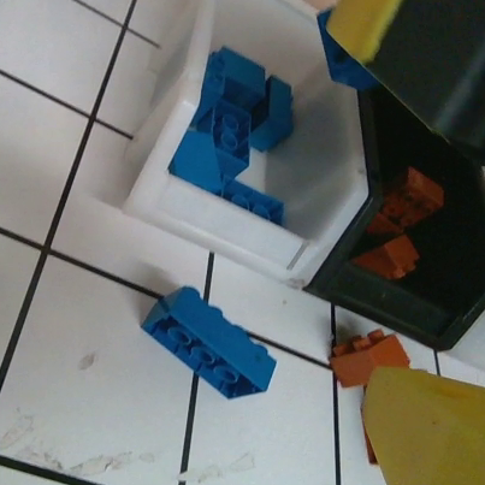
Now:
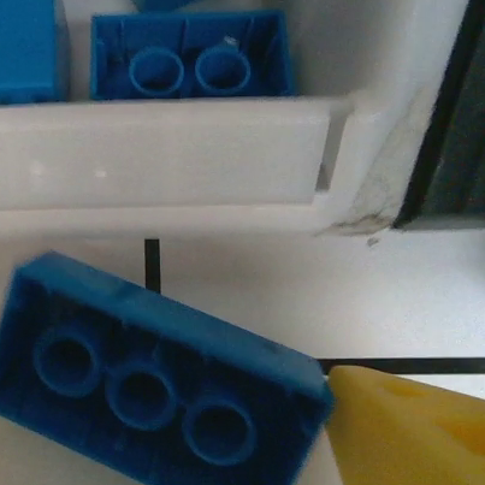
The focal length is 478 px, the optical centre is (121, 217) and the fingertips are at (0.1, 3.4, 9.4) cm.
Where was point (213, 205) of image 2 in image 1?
[259, 256]
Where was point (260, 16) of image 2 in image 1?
[277, 201]
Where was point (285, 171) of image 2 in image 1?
[283, 254]
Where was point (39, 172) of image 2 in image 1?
[213, 219]
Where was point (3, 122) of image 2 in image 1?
[208, 198]
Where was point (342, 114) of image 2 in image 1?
[305, 244]
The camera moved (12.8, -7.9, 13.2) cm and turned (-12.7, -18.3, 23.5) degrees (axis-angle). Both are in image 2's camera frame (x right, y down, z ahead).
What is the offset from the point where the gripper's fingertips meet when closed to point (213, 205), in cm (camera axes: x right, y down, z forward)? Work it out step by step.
Match in image 1: (259, 256)
Lens distortion: small
Corrected for the turn = (259, 256) rotated by (12.7, 18.3, -23.5) degrees = (431, 44)
Disparity in x = 431 - 213 = 218 px
Pixels from centre = 431 - 121 = 310 px
Depth = (focal length × move right - pixels from centre × move ahead) / disparity = (478 × 12.8 - 310 × 13.2) / 218 = (6118.4 - 4092) / 218 = 2026.4 / 218 = 9.3 cm
Right of the camera = (x - centre x) × depth / focal length = (213 - 121) × 9.3 / 478 = 1.8 cm
Down from the camera = (y - centre y) × depth / focal length = (205 - 217) × 9.3 / 478 = -0.2 cm
From the fingertips = (right, down, depth) - fingertips = (1.8, -0.2, 9.3) - (0.1, 3.4, 9.4) = (1.7, -3.6, -0.1) cm
Between the fingers? no
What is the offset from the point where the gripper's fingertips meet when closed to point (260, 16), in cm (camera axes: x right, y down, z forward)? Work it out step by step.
Match in image 1: (277, 201)
Lens distortion: small
Corrected for the turn = (277, 201) rotated by (12.7, 18.3, -23.5) degrees = (433, -31)
Disparity in x = 433 - 260 = 173 px
Pixels from centre = 433 - 121 = 312 px
Depth = (focal length × move right - pixels from centre × move ahead) / disparity = (478 × 12.8 - 312 × 13.2) / 173 = (6118.4 - 4118.4) / 173 = 2000 / 173 = 11.6 cm
Right of the camera = (x - centre x) × depth / focal length = (260 - 121) × 11.6 / 478 = 3.4 cm
Down from the camera = (y - centre y) × depth / focal length = (16 - 217) × 11.6 / 478 = -4.9 cm
From the fingertips = (right, down, depth) - fingertips = (3.4, -4.9, 11.6) - (0.1, 3.4, 9.4) = (3.3, -8.3, 2.2) cm
Between the fingers? no
